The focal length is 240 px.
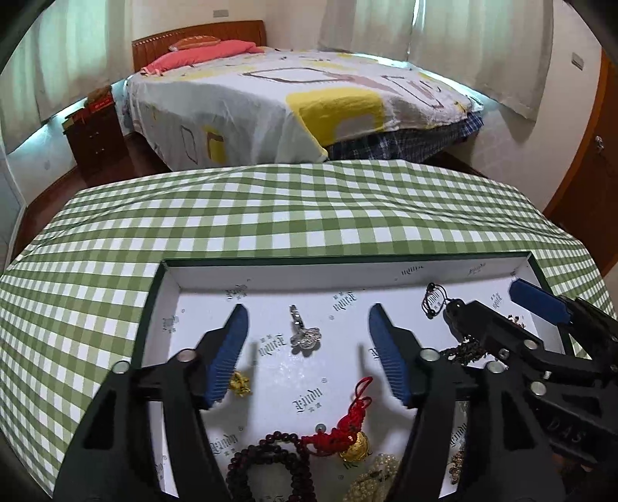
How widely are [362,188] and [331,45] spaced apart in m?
1.866

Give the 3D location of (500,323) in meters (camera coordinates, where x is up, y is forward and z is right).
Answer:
(-0.037, 0.085, 0.094)

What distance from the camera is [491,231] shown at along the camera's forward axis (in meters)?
0.219

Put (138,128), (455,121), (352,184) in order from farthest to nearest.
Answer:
(138,128), (455,121), (352,184)

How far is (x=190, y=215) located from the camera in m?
0.218

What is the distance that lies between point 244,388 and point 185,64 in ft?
6.164

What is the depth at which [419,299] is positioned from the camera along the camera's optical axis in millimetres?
170

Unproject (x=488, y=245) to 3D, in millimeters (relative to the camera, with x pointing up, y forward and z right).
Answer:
(4, 205, 193)

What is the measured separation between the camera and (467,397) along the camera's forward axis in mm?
57

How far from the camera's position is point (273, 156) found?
333 mm

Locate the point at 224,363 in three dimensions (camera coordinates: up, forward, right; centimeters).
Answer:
(-4.3, 7.9, -3.2)

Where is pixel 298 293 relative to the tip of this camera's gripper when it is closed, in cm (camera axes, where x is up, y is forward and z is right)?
(0.3, 3.8, -0.7)

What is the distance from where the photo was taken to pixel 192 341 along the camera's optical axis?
139mm

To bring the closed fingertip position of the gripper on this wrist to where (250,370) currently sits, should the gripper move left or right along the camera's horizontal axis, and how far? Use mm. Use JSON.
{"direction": "left", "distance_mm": 37}

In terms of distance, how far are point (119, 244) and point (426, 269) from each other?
0.286 meters

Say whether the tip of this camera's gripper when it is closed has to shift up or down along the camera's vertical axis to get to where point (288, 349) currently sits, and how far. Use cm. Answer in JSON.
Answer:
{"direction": "down", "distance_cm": 2.9}

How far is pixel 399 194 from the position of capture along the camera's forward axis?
11.51 inches

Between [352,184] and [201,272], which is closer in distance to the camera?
[201,272]

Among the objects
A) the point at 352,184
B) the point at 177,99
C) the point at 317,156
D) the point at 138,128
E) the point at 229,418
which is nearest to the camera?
the point at 229,418

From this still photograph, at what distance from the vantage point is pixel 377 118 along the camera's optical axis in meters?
0.391

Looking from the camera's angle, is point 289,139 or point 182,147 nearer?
point 289,139

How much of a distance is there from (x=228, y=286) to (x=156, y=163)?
5.141ft

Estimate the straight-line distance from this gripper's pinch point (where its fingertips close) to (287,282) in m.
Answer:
0.038

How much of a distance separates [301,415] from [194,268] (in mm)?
116

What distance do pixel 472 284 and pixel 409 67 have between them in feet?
5.415

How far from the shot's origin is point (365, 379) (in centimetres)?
12.6
